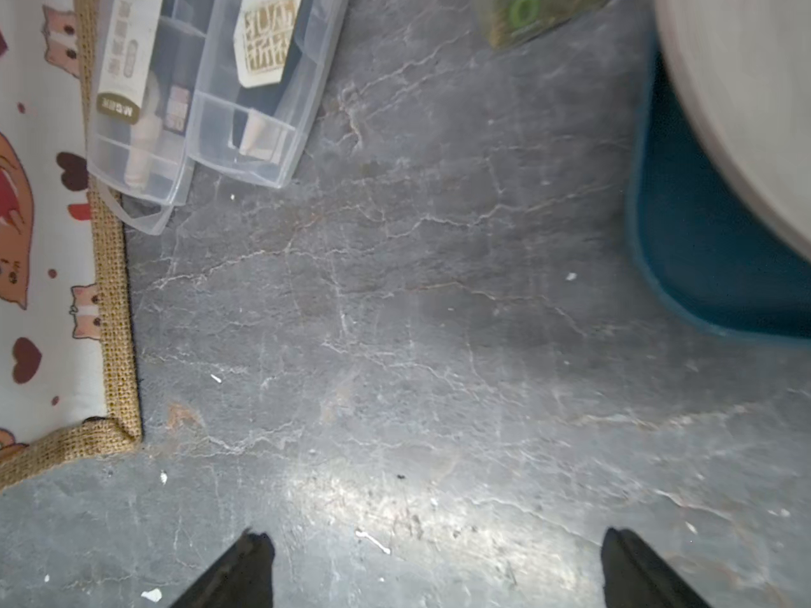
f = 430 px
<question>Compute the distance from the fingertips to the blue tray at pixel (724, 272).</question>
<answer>11.4 centimeters.</answer>
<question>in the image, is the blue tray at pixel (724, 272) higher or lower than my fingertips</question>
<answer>Higher.</answer>
